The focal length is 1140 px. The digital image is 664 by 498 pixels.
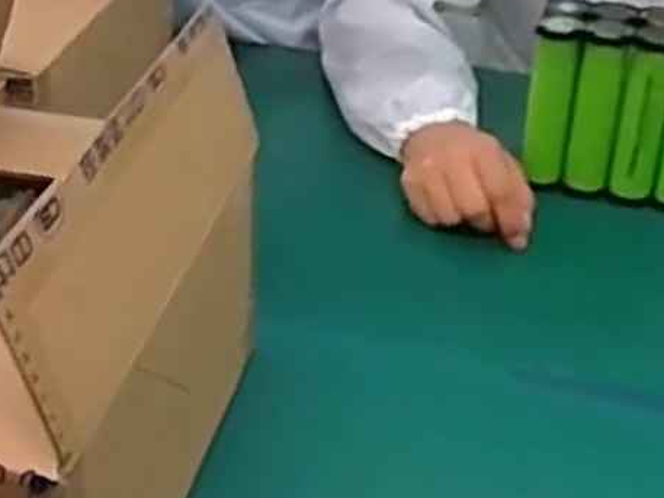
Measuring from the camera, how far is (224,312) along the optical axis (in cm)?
67.4

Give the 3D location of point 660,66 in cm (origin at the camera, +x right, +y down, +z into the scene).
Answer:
(23.8, -13.6, 87.8)

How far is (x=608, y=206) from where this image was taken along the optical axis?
0.95 meters

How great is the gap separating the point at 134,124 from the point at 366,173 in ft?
1.62

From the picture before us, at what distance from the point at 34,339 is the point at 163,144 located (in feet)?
0.50

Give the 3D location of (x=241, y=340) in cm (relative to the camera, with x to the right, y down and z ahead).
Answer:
(-5.7, 5.7, 72.2)

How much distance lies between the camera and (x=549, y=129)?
3.057ft

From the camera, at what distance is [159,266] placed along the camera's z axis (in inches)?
21.45

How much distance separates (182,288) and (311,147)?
0.47 meters

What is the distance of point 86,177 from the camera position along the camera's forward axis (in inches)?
19.09

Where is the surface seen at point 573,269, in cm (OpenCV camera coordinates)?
(18.4, 1.4, 93.1)

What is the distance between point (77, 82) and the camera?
2.654 feet

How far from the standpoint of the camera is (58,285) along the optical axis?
45.6 centimetres

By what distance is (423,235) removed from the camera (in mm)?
946

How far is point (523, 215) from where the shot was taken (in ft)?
2.89

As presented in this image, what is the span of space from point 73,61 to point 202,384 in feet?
0.93

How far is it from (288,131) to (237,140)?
403 millimetres
